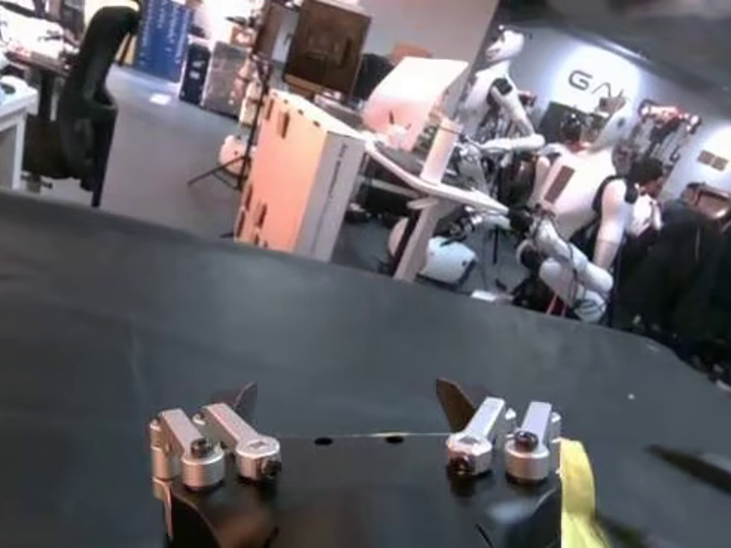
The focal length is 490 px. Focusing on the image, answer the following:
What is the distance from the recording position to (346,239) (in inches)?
133.13

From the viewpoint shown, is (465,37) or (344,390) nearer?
(344,390)

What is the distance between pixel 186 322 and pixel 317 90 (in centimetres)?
193.8

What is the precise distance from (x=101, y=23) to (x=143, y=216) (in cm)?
125.8

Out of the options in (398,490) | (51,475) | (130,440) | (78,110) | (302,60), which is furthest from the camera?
(302,60)

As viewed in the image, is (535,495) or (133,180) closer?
(535,495)

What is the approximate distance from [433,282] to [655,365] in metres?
2.356

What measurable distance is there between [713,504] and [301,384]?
0.404 meters

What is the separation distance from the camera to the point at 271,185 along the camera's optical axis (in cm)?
157.7

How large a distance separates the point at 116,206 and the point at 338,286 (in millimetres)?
2380

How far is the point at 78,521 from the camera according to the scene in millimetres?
236

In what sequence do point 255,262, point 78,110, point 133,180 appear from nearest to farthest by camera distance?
1. point 255,262
2. point 78,110
3. point 133,180

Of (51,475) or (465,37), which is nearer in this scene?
(51,475)

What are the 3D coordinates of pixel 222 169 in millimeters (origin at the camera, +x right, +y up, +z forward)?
(-1115, 814, 3727)

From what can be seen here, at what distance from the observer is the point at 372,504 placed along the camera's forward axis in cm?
13.9

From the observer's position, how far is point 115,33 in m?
1.558

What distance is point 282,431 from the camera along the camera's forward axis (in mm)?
349

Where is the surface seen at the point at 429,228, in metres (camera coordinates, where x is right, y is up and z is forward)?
(0.213, 0.153, 1.676)

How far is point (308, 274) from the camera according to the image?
1.987ft

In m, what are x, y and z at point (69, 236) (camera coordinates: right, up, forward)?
(-0.302, 0.039, 0.474)

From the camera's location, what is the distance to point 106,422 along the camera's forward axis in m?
0.297

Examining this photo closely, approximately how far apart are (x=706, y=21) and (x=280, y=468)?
8044 millimetres

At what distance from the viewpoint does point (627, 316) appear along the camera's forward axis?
3.045 meters
